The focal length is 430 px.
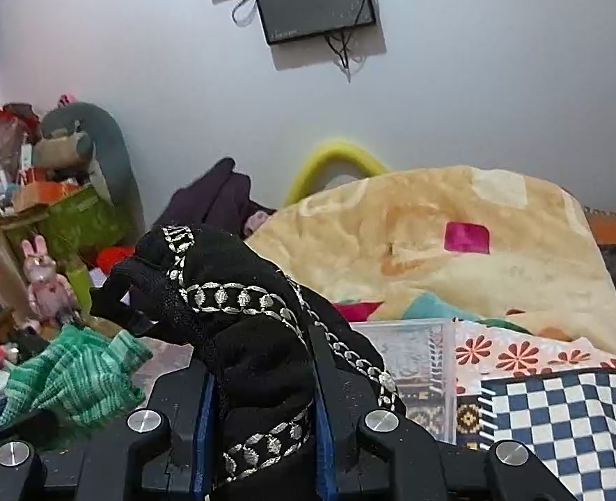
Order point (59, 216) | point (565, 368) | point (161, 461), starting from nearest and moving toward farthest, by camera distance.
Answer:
1. point (161, 461)
2. point (565, 368)
3. point (59, 216)

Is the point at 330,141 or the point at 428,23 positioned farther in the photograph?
the point at 330,141

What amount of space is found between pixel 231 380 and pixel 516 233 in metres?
0.735

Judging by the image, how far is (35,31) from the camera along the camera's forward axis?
1.567 meters

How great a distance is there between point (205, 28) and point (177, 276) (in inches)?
64.58

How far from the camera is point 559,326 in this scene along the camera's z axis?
50.0 centimetres

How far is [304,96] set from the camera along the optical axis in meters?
1.529

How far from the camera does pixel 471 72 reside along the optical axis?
1.359m

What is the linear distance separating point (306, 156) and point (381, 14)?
613 millimetres

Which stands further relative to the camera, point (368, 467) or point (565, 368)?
point (565, 368)

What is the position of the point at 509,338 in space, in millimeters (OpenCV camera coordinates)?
(198, 86, 381)

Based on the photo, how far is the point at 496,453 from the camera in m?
0.071

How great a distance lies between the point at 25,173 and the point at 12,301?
0.563 metres

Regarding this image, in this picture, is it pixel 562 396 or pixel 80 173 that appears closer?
pixel 562 396

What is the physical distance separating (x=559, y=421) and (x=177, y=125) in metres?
1.720

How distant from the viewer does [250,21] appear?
4.690 ft

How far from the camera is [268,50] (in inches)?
57.99

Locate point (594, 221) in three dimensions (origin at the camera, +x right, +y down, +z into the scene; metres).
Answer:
(1.070, -0.093, 1.337)

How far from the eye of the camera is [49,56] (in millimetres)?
1618

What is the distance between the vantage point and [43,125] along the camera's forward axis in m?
1.687

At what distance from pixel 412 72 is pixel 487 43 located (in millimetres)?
302

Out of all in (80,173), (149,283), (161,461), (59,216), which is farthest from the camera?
(80,173)

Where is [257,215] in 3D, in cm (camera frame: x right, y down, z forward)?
(-12.5, -8.7, 107.3)
